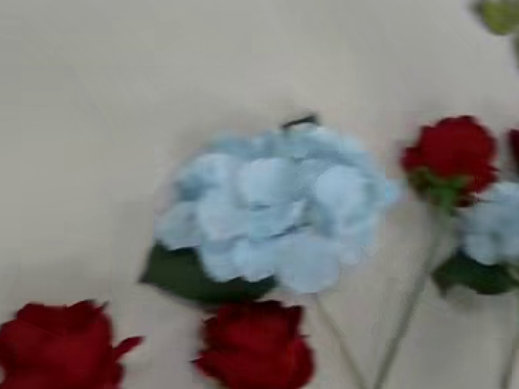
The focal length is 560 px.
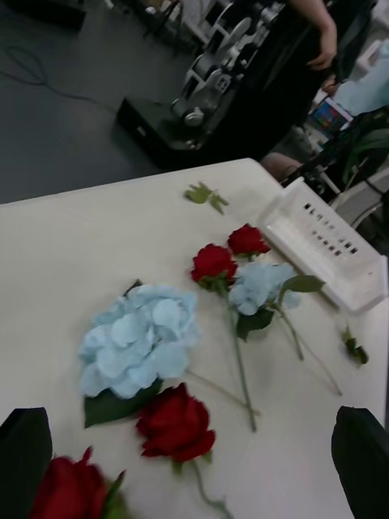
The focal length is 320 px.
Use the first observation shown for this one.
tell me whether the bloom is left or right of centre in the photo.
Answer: right
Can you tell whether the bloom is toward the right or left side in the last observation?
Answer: left
